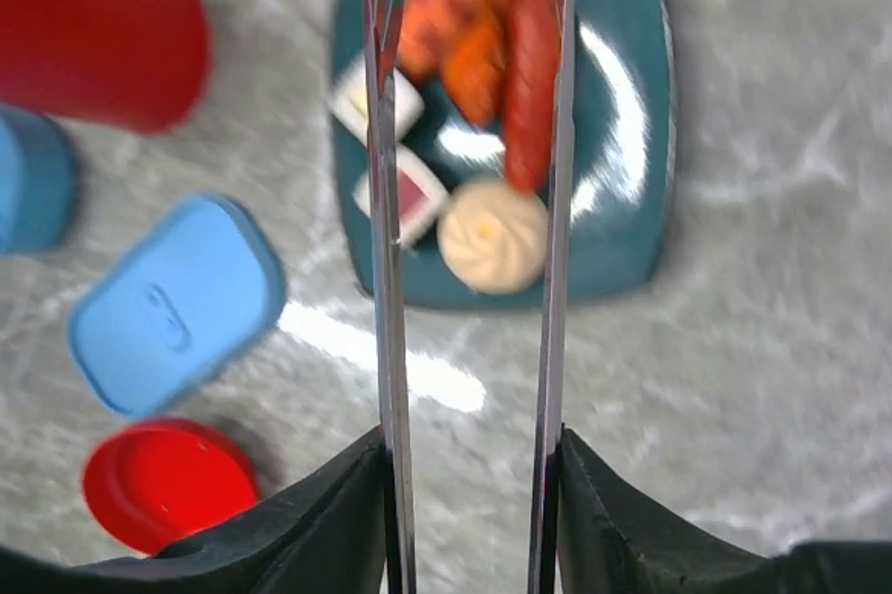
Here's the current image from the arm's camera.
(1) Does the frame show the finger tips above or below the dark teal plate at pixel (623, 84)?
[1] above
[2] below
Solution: [2] below
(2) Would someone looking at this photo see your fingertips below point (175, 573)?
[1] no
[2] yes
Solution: [1] no
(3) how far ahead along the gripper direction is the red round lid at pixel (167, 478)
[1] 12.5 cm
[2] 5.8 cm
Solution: [1] 12.5 cm
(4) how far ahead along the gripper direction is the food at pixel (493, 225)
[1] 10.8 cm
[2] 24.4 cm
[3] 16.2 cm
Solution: [3] 16.2 cm
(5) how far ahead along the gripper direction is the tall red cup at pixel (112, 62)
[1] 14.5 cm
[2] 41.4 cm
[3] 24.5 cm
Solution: [3] 24.5 cm
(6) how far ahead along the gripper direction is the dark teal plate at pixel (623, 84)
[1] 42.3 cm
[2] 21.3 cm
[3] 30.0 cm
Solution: [2] 21.3 cm
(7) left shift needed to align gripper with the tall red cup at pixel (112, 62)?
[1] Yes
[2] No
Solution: [1] Yes
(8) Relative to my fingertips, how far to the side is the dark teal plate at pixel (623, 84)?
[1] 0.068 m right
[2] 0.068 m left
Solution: [1] 0.068 m right
